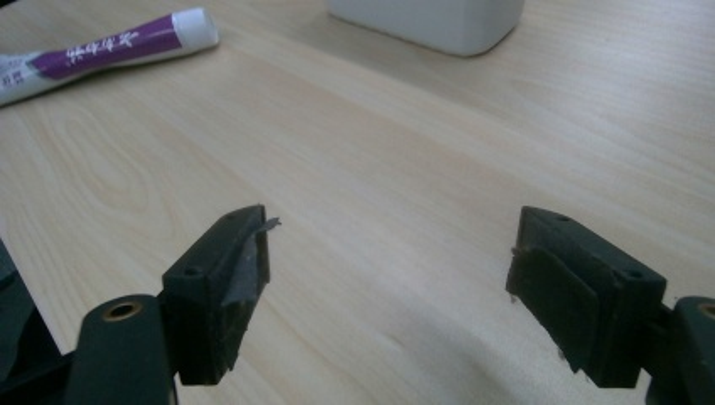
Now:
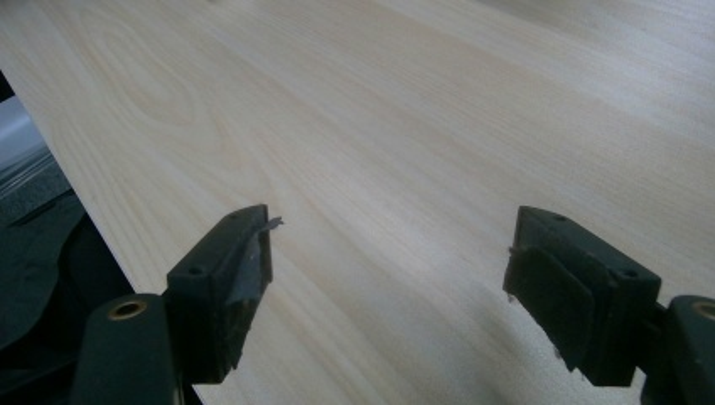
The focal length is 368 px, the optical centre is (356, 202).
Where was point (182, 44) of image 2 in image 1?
[140, 130]
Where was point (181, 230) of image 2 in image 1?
hidden
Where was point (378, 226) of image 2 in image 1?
[316, 308]
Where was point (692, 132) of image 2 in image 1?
[591, 203]
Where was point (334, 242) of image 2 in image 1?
[275, 326]
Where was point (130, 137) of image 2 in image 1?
[85, 226]
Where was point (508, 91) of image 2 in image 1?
[435, 169]
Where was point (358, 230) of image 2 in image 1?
[297, 312]
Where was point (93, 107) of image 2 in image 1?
[50, 196]
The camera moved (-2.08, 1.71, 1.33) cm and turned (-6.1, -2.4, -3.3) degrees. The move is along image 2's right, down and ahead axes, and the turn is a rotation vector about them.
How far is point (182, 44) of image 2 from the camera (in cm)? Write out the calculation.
Match in image 1: (140, 130)
Lens distortion: small
Corrected for the turn = (140, 130) rotated by (6.1, 2.4, 3.3) degrees = (160, 78)
Disparity in y = 78 - 44 = 34 px
Pixels from centre = 78 - 202 = -124 px
Depth = (focal length * move down - pixels from centre * move ahead) / disparity = (368 * 1.71 - (-124) * 1.33) / 34 = (629.28 - (-164.92)) / 34 = 794.2 / 34 = 23.4 cm
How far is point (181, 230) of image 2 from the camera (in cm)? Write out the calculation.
Match in image 1: hidden, so can't triangulate
Depth by eye ≈ 15.6 cm
